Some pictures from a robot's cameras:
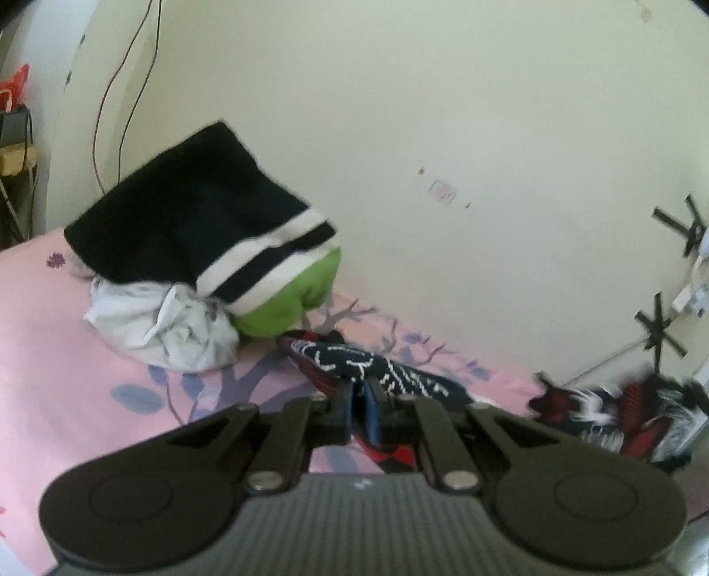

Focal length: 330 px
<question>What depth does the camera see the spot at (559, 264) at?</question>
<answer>Roughly 349 mm from the viewpoint.</answer>
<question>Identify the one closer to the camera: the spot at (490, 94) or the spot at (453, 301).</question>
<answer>Going with the spot at (490, 94).</answer>
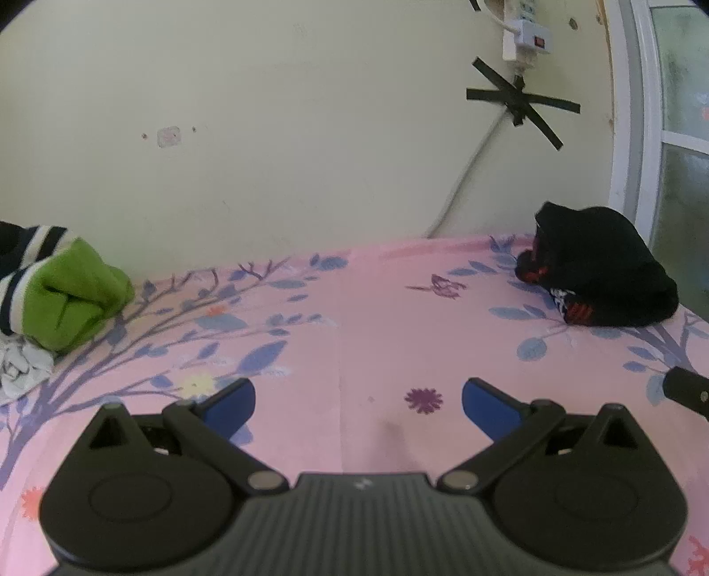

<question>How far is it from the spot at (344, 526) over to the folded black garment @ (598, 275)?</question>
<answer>Straight line: 346 mm.</answer>
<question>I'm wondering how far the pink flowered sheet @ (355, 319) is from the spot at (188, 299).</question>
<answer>231 mm</answer>
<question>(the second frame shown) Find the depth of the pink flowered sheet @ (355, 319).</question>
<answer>329 mm from the camera.</answer>
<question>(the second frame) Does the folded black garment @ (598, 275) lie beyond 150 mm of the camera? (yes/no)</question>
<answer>yes</answer>
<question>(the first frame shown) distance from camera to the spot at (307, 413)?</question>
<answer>The spot at (307, 413) sits about 87 mm away.</answer>
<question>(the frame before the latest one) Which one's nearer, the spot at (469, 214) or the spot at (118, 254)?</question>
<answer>The spot at (118, 254) sits closer.</answer>
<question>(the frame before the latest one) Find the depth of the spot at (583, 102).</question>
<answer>The camera is 258 mm from the spot at (583, 102).</answer>
